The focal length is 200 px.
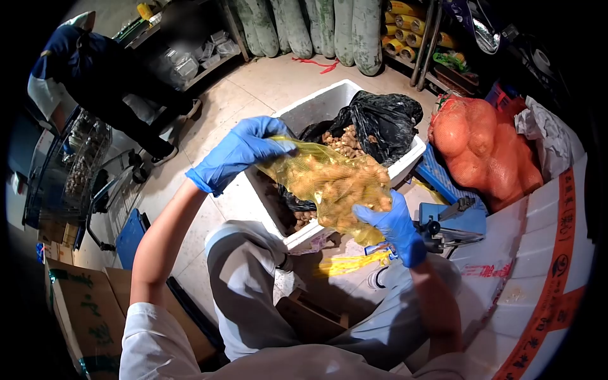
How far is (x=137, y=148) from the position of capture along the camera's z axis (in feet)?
4.00

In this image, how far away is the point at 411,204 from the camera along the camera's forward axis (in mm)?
839

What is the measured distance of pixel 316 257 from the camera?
77.8cm

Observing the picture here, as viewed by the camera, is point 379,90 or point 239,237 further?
point 379,90

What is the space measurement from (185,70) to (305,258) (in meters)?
1.50

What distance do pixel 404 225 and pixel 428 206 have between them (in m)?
0.37

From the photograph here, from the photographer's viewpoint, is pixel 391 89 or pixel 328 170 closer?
pixel 328 170

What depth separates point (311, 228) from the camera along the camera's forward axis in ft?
1.75

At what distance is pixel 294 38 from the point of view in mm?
1112

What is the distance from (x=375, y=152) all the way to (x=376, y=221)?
21.86 inches

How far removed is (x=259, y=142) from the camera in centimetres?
22.1

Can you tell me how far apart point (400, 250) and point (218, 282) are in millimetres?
347

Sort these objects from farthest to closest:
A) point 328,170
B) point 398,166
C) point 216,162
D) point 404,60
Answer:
point 404,60 > point 398,166 > point 328,170 > point 216,162

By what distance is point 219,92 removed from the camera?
1.26m

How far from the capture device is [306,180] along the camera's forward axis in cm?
25.9

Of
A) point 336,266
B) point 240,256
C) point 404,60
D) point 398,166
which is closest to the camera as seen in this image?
point 240,256

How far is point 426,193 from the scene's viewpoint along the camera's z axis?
78.7 cm

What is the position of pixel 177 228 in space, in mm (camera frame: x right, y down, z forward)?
(-170, 46, 221)

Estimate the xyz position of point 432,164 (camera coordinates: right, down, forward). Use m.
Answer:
(0.548, -0.128, 0.685)

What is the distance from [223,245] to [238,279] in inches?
2.89

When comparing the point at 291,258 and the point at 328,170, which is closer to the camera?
the point at 328,170

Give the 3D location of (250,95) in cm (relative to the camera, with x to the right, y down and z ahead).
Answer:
(-36.9, -69.7, 120.2)

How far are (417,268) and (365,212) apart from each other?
0.13 metres
